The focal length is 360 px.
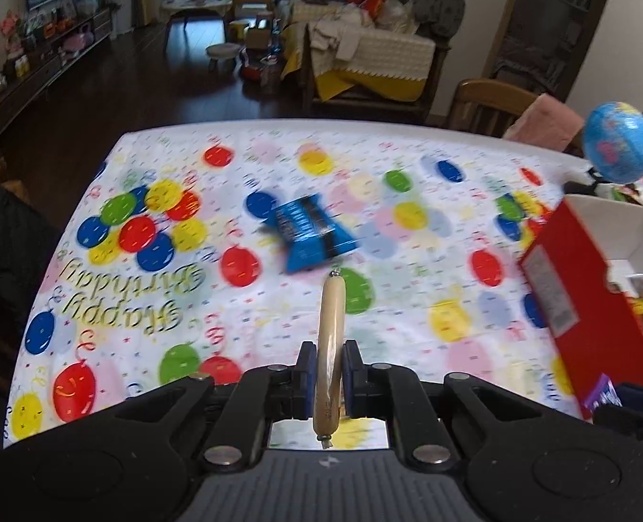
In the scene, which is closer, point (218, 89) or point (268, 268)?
point (268, 268)

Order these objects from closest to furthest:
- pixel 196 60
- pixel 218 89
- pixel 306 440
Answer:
pixel 306 440 → pixel 218 89 → pixel 196 60

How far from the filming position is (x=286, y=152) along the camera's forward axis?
0.460 meters

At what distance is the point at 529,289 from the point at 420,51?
1800 mm

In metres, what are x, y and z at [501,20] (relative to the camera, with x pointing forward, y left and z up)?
(1.604, -1.090, 1.481)

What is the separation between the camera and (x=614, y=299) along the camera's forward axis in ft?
0.778

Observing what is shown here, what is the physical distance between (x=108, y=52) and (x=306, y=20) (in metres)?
2.295

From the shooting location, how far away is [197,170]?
41.6 cm

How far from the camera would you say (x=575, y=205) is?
315 mm

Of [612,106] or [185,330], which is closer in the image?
[185,330]

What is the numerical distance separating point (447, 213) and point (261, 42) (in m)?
2.772

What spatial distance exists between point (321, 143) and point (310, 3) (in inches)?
91.67

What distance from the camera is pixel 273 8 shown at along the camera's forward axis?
329.3 cm

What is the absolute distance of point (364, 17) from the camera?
5.767 ft

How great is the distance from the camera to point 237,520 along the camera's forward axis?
43mm

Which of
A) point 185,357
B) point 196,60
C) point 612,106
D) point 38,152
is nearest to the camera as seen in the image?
point 185,357

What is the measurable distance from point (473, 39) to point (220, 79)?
1.751 meters

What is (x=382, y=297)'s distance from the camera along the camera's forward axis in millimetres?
327

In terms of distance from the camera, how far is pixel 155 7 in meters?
3.287

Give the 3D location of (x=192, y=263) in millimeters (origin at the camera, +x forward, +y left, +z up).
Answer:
(325, 123, -2)

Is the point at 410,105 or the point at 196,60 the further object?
the point at 196,60

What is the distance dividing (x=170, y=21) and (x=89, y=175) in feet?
6.490

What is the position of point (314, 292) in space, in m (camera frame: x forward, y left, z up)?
(0.323, 0.006, -0.028)
